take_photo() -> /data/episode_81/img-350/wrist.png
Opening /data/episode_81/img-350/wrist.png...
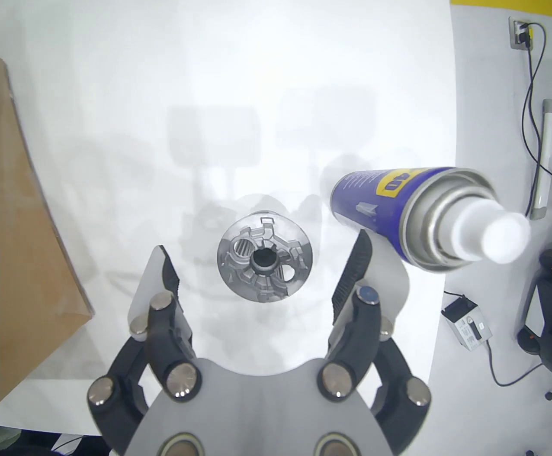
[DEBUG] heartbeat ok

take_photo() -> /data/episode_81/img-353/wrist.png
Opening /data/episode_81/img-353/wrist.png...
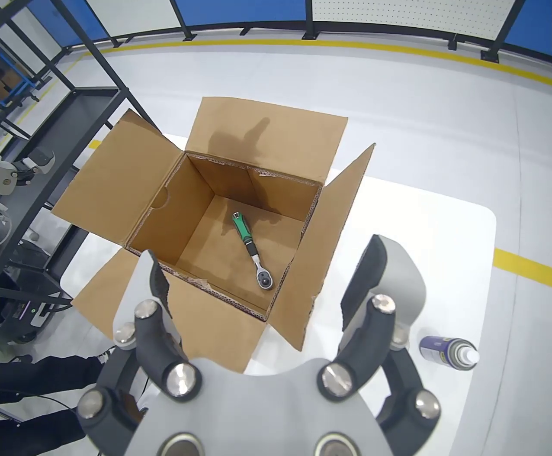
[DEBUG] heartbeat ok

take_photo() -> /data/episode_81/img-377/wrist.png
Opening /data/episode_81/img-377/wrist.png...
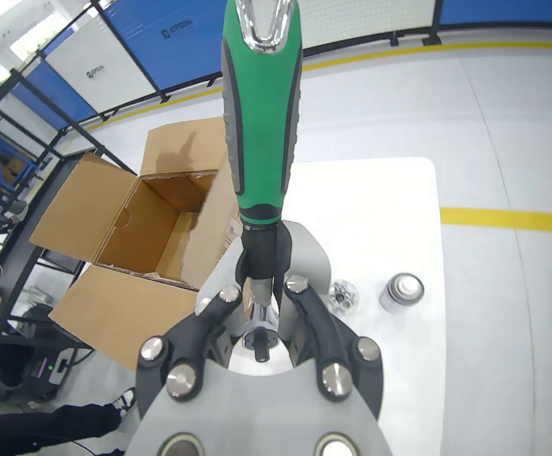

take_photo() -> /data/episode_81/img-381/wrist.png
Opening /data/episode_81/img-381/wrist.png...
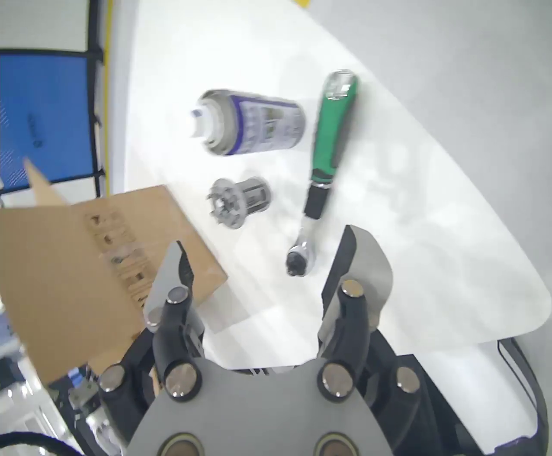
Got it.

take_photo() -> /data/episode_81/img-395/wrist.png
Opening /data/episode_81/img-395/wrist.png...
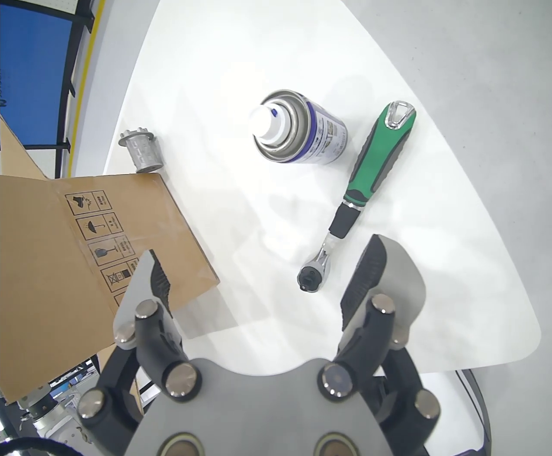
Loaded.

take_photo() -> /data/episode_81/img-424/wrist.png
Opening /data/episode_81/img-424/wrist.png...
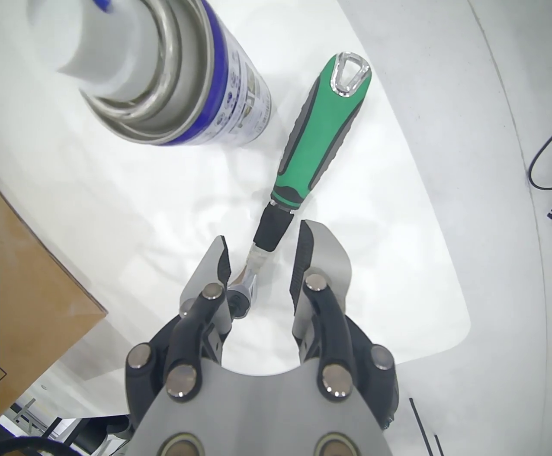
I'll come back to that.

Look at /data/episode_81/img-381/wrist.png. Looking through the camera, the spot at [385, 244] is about 201 mm away.
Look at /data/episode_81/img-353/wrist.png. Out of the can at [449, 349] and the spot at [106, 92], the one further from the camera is the spot at [106, 92].
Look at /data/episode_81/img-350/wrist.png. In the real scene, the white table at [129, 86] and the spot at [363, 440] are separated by 223 mm, point to point.
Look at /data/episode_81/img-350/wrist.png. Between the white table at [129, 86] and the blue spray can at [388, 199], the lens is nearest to the blue spray can.
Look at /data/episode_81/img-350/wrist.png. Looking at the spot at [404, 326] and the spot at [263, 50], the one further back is the spot at [404, 326].
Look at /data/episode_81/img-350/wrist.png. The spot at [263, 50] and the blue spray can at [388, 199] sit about 135 mm from each other.
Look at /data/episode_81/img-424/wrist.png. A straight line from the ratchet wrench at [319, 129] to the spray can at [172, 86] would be 86 mm long.
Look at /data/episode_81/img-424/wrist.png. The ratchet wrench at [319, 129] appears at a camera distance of 117 mm.
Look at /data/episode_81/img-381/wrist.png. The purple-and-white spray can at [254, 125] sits 153 mm from the camera.
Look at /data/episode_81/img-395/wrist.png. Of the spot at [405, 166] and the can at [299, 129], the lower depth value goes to the can at [299, 129].
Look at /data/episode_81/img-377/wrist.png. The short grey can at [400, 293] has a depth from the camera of 278 mm.
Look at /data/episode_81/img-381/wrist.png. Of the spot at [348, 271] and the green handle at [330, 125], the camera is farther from the green handle at [330, 125].
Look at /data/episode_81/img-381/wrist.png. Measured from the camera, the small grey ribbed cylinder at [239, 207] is 225 mm away.
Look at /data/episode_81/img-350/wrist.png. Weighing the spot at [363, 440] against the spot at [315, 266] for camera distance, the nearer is the spot at [363, 440].
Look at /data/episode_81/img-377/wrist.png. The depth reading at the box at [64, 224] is 393 mm.
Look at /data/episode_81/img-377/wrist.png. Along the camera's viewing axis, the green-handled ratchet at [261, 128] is 76 mm out.
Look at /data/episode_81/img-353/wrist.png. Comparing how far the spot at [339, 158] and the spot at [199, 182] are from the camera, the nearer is the spot at [199, 182].
